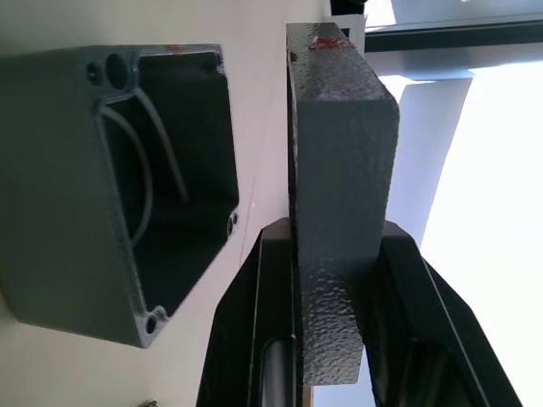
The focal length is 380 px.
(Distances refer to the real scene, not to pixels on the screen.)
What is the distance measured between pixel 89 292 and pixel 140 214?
6.3cm

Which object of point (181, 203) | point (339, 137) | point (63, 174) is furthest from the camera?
point (181, 203)

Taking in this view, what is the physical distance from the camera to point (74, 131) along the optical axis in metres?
0.082

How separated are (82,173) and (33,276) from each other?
0.038m

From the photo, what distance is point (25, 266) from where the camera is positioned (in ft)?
0.326

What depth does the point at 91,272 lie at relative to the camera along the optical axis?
0.316 ft

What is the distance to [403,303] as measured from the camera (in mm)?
63

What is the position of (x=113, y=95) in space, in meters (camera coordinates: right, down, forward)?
(-0.037, -0.025, 0.086)

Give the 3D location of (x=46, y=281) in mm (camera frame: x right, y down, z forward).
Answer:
(-62, 21, 100)

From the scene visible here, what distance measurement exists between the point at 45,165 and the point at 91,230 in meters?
0.019

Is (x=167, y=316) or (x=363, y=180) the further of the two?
(x=167, y=316)

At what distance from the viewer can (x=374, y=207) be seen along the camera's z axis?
0.066 meters

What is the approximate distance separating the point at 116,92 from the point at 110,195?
2.4cm

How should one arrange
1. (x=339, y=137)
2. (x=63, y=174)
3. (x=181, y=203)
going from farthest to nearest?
(x=181, y=203) > (x=63, y=174) > (x=339, y=137)

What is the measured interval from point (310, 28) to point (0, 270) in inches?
5.04

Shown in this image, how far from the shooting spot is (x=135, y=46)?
9.3 cm

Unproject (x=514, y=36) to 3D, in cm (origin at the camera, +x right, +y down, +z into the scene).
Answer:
(58.4, -40.3, 91.2)

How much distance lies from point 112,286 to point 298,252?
0.055 meters

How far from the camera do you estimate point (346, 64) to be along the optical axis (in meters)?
0.079

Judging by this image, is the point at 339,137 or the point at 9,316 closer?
the point at 339,137

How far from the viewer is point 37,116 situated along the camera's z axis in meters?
0.082

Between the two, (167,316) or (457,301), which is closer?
(457,301)

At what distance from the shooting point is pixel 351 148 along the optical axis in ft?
0.202
